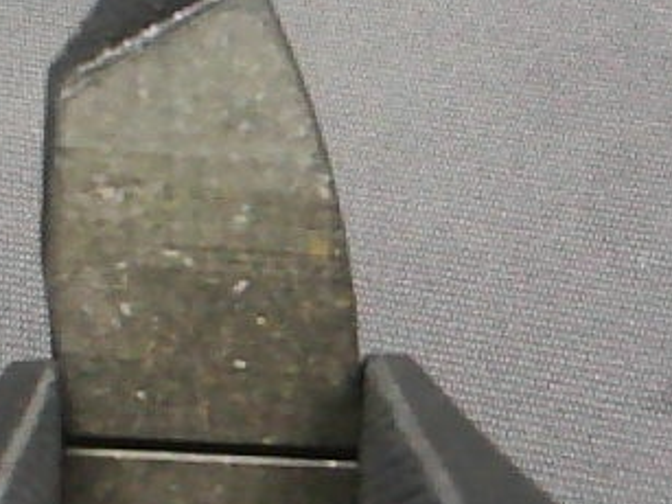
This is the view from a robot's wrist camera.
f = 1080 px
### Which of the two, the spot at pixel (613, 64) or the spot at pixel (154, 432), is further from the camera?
spot at pixel (613, 64)

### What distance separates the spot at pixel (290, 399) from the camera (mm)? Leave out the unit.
120

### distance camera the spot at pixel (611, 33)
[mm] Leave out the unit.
359

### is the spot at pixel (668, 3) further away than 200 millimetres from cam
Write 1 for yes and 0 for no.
1

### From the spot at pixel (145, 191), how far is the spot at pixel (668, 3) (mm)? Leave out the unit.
293

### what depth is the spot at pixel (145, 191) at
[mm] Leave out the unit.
114

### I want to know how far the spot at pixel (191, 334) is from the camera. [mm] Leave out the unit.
117

